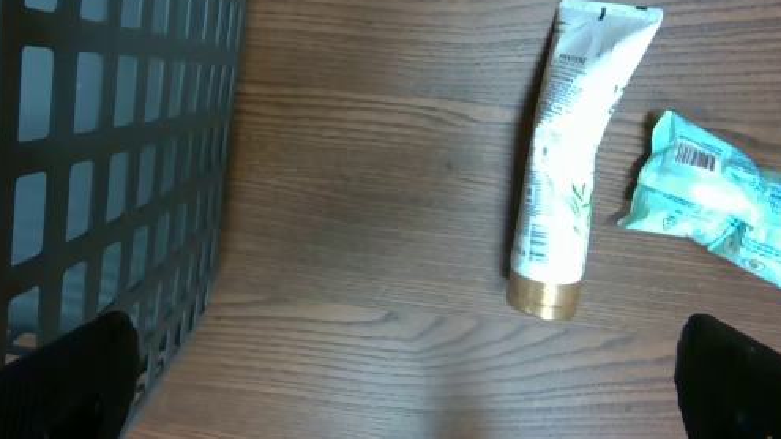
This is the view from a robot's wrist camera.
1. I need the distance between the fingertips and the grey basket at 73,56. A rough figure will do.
131mm
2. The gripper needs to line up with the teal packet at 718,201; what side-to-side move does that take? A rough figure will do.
202mm right
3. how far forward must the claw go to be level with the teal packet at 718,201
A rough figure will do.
208mm
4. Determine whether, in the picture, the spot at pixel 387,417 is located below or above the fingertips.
below
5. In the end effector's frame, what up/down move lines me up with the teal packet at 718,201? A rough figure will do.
92mm down
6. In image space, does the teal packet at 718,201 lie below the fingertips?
no
